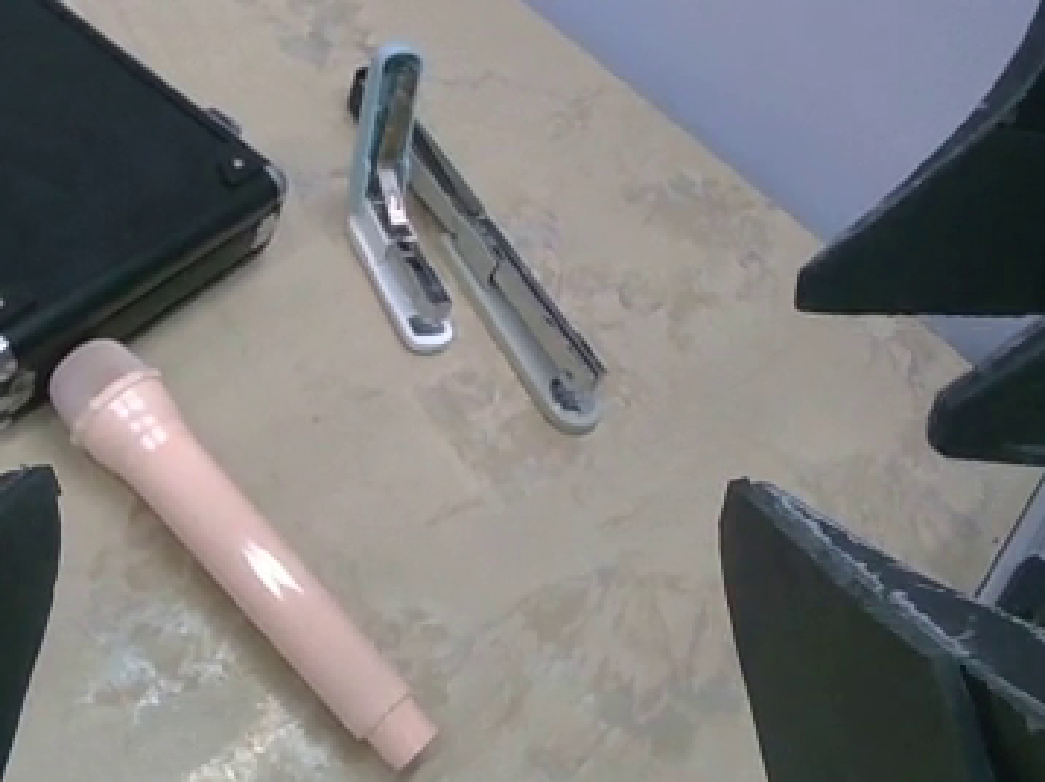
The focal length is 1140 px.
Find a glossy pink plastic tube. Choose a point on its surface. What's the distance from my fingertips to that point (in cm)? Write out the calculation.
Where the fingertips would meet: at (387, 501), depth: about 14.8 cm
Glossy pink plastic tube: at (112, 398), depth: about 50.1 cm
Forward = object depth - fingertip depth = 50.1 - 14.8 = 35.3 cm
Right of the fingertips: about -14.1 cm
Down from the fingertips: about 1.3 cm
Total distance = sqrt(forward^2 + right^2 + down^2) = sqrt(35.3^2 + (-14.1)^2 + 1.3^2) = 38.0 cm
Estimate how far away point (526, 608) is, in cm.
55.7
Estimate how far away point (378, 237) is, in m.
0.672
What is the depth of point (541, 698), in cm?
52.6
